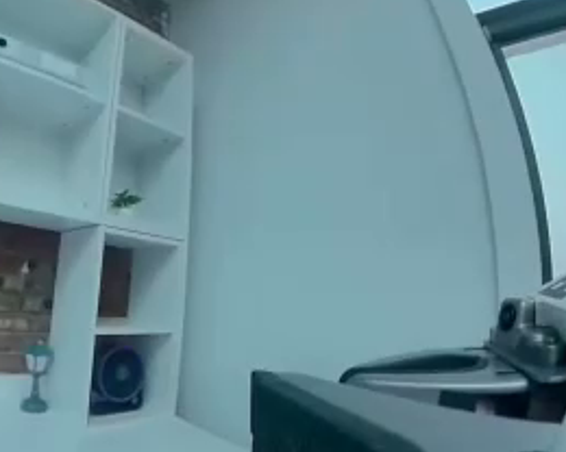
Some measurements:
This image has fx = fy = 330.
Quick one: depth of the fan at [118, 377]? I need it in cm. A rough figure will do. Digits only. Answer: 76
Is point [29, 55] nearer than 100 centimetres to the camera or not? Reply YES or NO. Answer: YES.
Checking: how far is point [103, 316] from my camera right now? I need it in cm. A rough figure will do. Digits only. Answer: 95
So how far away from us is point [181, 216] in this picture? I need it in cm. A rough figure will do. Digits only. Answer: 97
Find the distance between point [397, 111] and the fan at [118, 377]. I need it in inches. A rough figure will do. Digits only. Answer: 41
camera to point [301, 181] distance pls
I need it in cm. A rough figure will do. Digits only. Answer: 105
